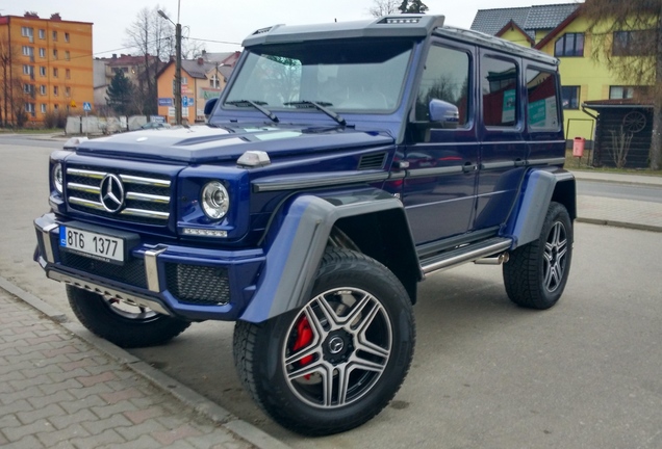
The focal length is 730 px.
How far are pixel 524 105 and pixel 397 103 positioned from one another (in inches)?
76.8

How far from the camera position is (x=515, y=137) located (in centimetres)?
577

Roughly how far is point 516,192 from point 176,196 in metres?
3.29

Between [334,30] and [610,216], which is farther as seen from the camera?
[610,216]

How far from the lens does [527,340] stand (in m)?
5.41

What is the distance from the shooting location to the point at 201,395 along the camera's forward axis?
4.05 m

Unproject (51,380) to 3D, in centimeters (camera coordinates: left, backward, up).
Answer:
(163, -424, -91)

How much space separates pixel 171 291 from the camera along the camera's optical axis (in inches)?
134

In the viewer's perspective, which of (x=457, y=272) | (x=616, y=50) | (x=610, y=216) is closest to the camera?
(x=457, y=272)

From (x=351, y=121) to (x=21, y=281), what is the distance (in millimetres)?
4112

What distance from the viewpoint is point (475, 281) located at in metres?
7.46

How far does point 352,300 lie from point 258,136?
40.4 inches

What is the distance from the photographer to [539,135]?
6195 mm

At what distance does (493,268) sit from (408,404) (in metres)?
4.30

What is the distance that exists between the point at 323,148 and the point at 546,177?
2783mm

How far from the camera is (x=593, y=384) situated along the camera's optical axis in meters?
4.50

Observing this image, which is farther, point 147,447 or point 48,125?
point 48,125

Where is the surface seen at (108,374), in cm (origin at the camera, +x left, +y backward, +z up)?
(133, -436, -90)

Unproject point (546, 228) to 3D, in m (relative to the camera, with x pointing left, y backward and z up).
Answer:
(-1.79, -6.04, -0.03)

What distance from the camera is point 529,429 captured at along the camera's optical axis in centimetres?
381

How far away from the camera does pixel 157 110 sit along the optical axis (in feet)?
255

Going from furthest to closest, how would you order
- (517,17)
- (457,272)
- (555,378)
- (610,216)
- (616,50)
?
(517,17), (616,50), (610,216), (457,272), (555,378)
